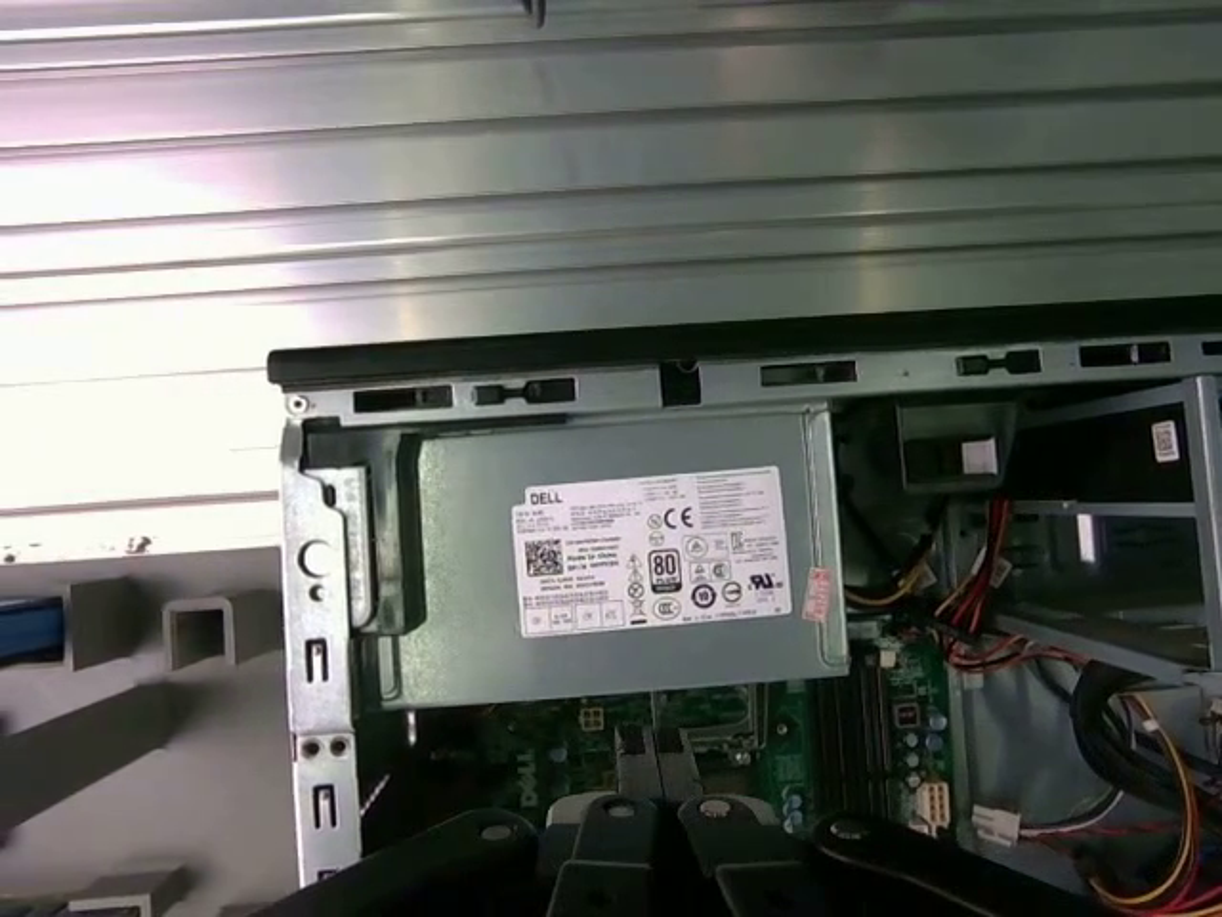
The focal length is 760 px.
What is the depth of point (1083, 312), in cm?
21.2
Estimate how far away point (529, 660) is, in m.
0.21
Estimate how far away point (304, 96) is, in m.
0.38
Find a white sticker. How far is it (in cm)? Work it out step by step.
Position in the image: (676, 549)
Opposite edges: (515, 563), (785, 540)
Span in the image = √((785 - 515)² + (563 - 540)²) = 271 px
Actual span ≈ 7.7 cm
Depth = focal length · actual span / span in the image = 760 · 7.7 / 271 = 21.6 cm
